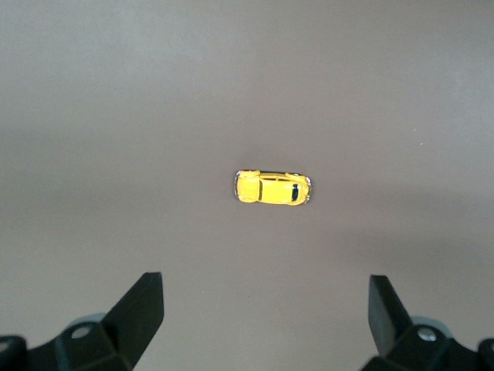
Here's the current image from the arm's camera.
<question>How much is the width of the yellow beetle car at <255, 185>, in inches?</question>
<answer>1.8 in</answer>
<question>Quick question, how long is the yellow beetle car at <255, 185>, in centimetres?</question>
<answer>11.0 cm</answer>
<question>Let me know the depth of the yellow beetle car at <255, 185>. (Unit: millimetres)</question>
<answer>498 mm</answer>
